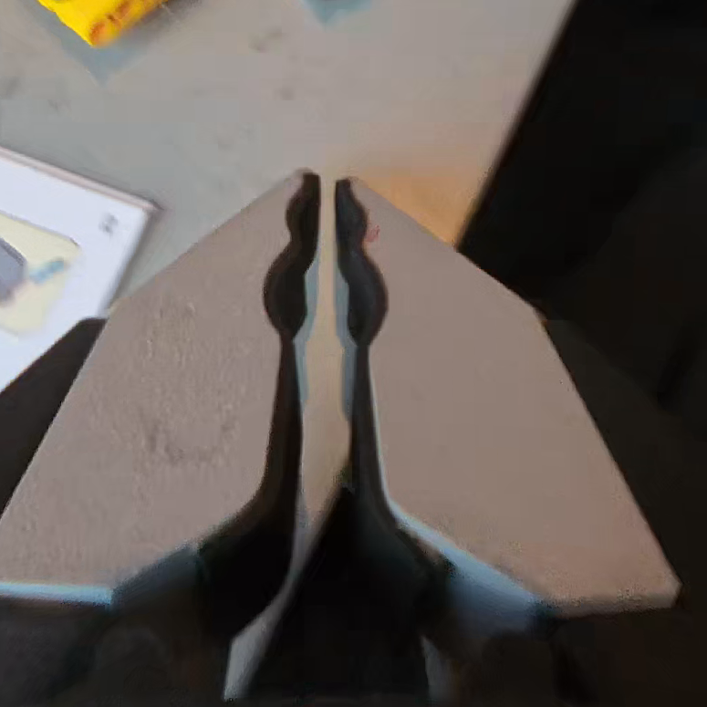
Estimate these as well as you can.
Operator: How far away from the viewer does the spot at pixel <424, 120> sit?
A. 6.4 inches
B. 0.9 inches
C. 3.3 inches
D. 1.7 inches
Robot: A.
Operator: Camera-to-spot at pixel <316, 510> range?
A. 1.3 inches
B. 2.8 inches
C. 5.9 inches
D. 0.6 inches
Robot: C.
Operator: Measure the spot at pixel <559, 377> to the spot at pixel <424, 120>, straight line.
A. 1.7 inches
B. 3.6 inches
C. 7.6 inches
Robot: B.
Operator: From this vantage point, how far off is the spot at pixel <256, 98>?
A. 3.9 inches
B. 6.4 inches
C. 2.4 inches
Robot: B.
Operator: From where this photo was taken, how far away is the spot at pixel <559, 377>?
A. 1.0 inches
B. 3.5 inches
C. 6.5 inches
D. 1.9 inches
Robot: B.
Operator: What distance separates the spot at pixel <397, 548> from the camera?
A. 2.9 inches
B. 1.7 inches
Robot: A.
